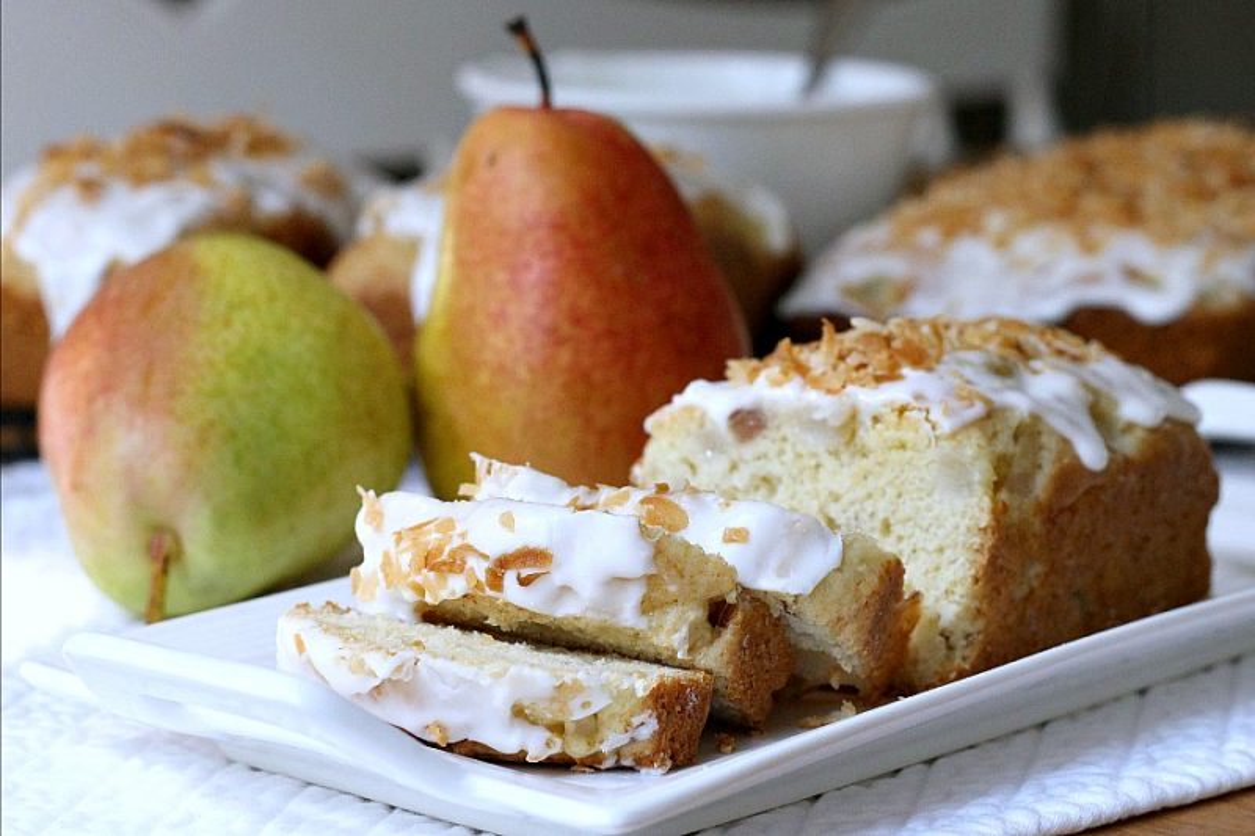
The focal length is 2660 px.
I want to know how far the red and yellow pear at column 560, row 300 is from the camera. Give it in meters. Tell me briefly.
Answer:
About 0.584 meters from the camera.
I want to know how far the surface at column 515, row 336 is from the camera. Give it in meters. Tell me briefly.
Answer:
About 0.586 meters from the camera.
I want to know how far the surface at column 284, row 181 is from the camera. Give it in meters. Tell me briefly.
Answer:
About 0.750 meters from the camera.
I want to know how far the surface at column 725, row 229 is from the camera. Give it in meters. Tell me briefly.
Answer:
About 0.741 meters from the camera.
